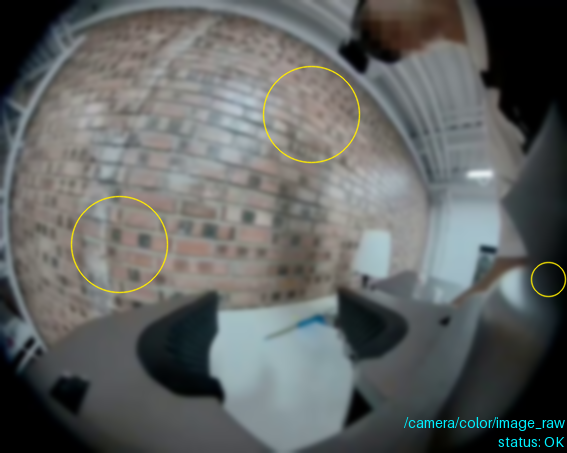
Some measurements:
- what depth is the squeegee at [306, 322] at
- about 0.404 meters
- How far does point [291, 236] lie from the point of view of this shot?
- about 0.514 meters
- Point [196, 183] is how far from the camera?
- about 0.347 meters
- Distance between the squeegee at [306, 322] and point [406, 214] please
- about 1.551 meters
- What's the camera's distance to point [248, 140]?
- about 0.399 meters
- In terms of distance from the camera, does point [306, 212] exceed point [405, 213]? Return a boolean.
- false
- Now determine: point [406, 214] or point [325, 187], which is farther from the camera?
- point [406, 214]
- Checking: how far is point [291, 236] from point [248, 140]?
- about 0.382 meters
